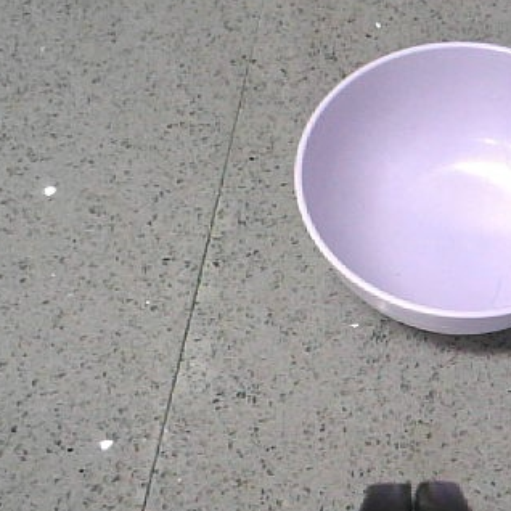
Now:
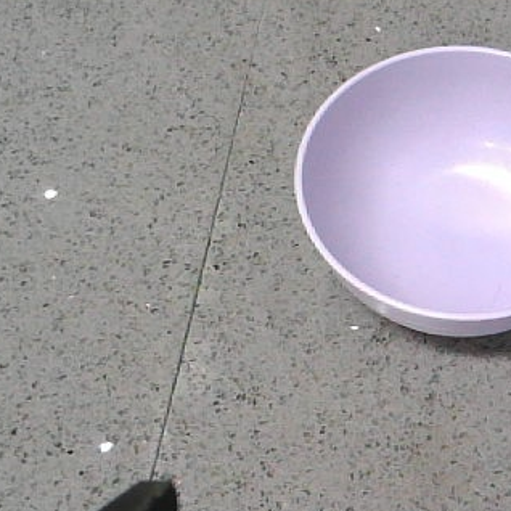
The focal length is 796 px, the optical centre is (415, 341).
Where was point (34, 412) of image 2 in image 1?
[34, 409]
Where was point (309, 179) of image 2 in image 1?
[309, 175]
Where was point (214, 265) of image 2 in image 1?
[214, 263]
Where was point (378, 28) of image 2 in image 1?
[378, 24]
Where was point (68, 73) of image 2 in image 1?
[67, 69]
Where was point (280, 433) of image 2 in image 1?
[280, 431]
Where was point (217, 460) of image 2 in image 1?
[217, 458]
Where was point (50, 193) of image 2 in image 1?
[50, 190]
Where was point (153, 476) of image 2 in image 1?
[153, 474]
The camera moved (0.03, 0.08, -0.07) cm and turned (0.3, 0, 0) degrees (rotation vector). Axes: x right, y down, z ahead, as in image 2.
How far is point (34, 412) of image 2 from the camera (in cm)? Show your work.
Match in image 1: (34, 409)
Lens distortion: small
Without the rotation = (34, 409) rotated by (-0.3, 0, 0) degrees = (34, 413)
Disparity in y = 413 - 412 = 1 px, too small to triangulate
Depth by eye: about 33.2 cm
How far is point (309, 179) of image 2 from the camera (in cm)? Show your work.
Match in image 1: (309, 175)
Lens distortion: small
Without the rotation = (309, 175) rotated by (-0.3, 0, 0) degrees = (309, 179)
Disparity in x = 309 - 309 = 0 px, too small to triangulate
Depth by eye: about 31.9 cm
